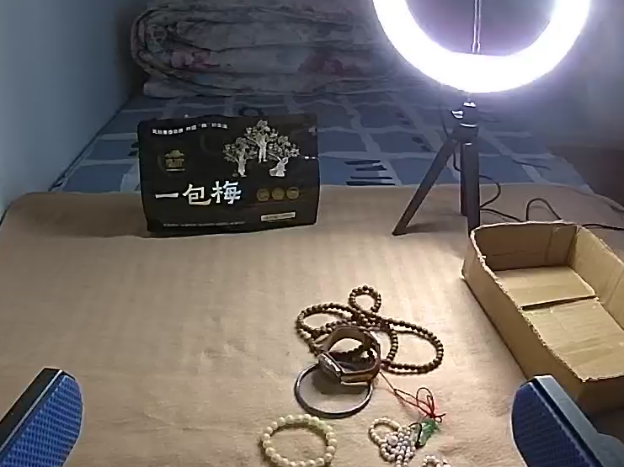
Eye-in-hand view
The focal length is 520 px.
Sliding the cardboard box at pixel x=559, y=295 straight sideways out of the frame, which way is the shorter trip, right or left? right
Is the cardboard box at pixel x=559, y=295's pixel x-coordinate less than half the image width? no
